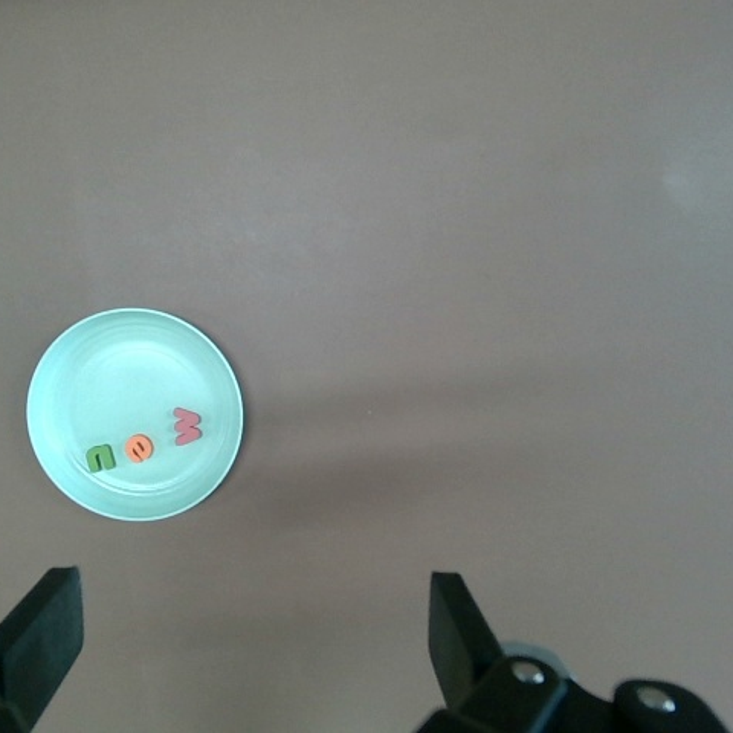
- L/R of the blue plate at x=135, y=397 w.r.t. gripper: left
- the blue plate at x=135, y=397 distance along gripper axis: 40 centimeters
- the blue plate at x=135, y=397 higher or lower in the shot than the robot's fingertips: higher
